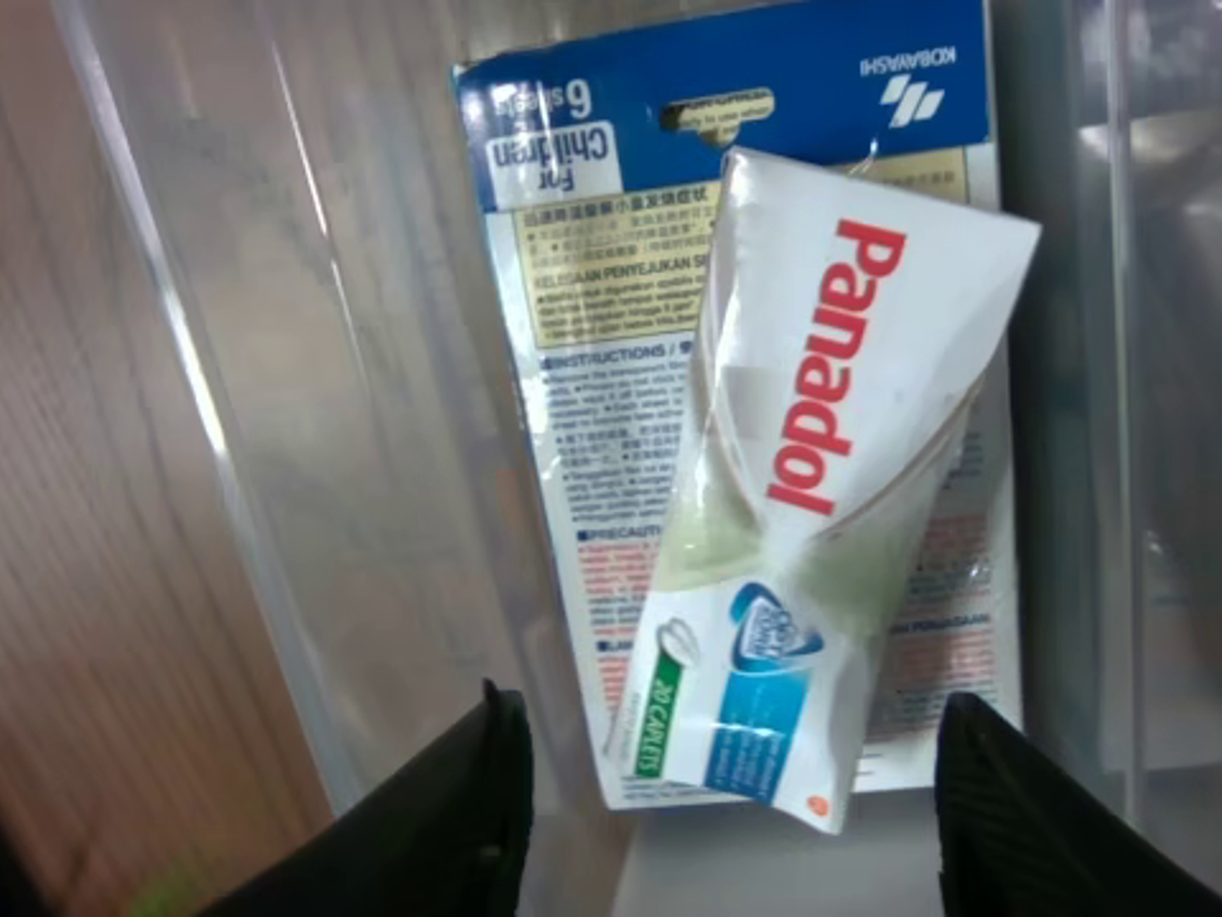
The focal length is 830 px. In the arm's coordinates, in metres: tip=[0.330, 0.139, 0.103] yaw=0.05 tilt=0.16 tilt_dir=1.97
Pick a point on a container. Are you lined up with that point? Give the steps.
Container: at (273, 113)
Spot straight below the gripper: (751, 570)
Offset right in the image ≈ -0.115 m
Offset up in the image ≈ 0.084 m
Image right, in the arm's axes = (cos(yaw), sin(yaw)) = (cos(0.05), sin(0.05)) = (0.999, 0.050)
Image up, in the arm's axes = (-sin(yaw), cos(yaw)) = (-0.050, 0.999)
Move = offset right × image right + offset up × image up = -0.115 × (0.999, 0.050) + 0.084 × (-0.050, 0.999) = (-0.119, 0.078) m
Goal = tip + move = (0.330, 0.139) + (-0.119, 0.078) = (0.211, 0.217) m
Distance to move = √((-0.119)² + 0.078²) = 0.142 m
Lined up (within 0.02 m)? 0.142 ≥ 0.02, so no
